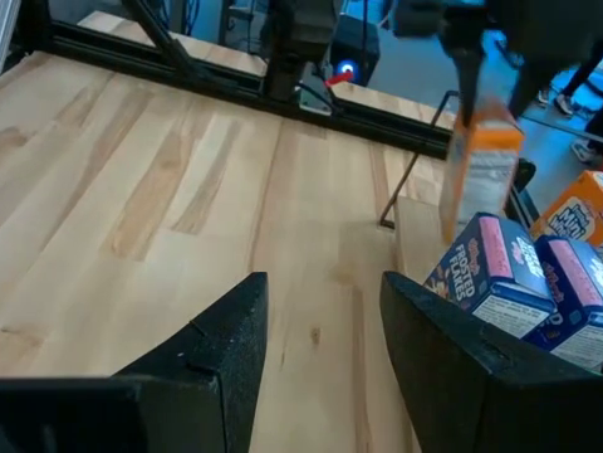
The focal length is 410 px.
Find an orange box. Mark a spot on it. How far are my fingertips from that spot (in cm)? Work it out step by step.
Where the fingertips would meet: at (336, 294), depth ≈ 10.9 cm
Orange box: at (486, 144), depth ≈ 32.0 cm
Forward = object depth - fingertip depth = 32.0 - 10.9 = 21.1 cm
Right of the fingertips ≈ 13.9 cm
Down from the fingertips ≈ -8.1 cm
Distance = sqrt(forward^2 + right^2 + down^2) = sqrt(21.1^2 + 13.9^2 + (-8.1)^2) = 26.5 cm
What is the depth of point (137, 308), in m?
0.350
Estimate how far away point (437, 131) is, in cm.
67.8
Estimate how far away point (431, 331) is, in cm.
7.6
